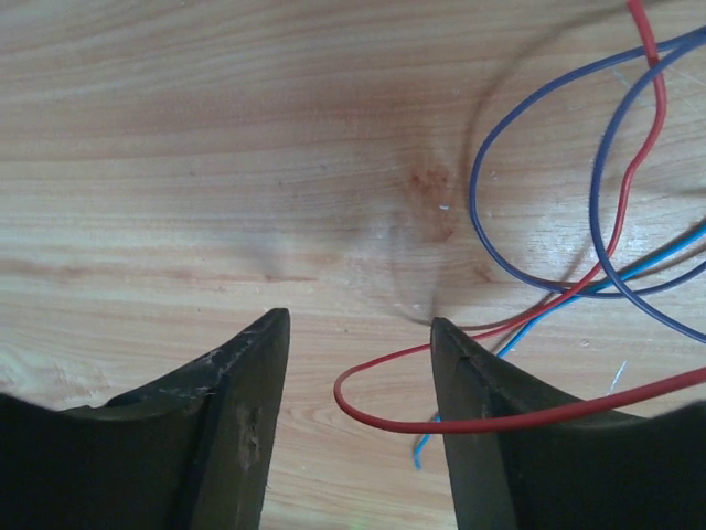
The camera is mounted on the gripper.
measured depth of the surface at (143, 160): 0.142 m.
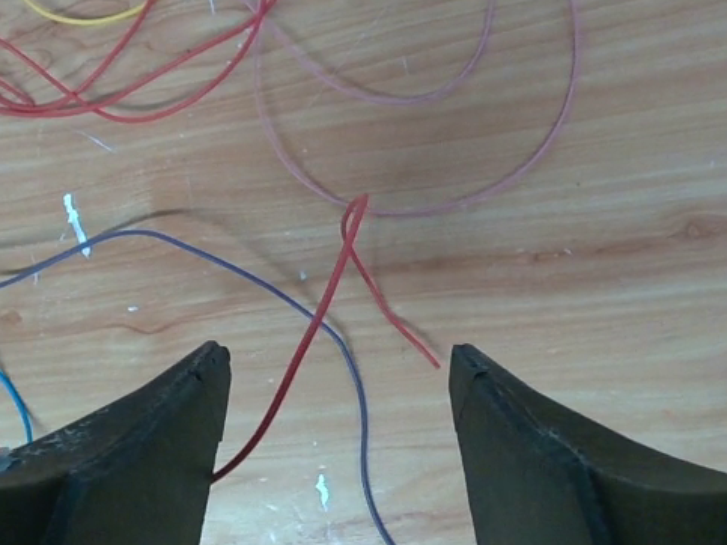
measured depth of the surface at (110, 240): 0.228 m.
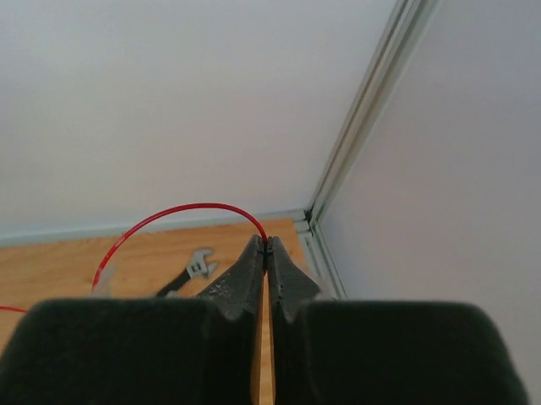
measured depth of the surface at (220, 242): 0.658 m.
